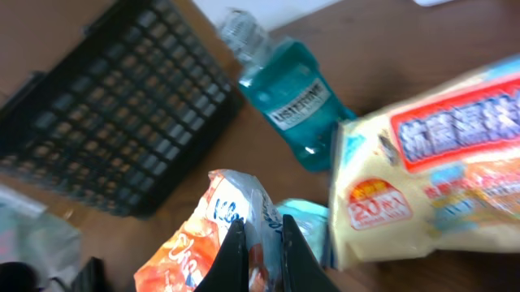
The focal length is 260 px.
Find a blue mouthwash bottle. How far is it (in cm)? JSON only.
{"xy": [286, 89], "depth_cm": 23.2}
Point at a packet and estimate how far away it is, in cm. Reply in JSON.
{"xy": [425, 194], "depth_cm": 16.5}
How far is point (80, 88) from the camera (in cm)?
38.9
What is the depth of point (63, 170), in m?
0.403
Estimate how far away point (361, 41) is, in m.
0.400
